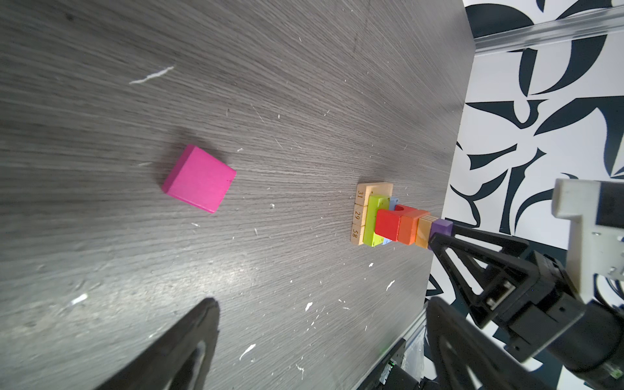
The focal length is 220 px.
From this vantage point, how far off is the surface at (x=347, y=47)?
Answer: ~0.224m.
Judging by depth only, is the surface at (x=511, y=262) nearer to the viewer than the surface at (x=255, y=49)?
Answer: No.
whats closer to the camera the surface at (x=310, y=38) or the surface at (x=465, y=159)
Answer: The surface at (x=310, y=38).
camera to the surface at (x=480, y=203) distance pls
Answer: ~0.617m.
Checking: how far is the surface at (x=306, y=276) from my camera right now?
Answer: ~0.237m.
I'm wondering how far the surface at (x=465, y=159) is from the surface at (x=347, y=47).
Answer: ~0.582m.
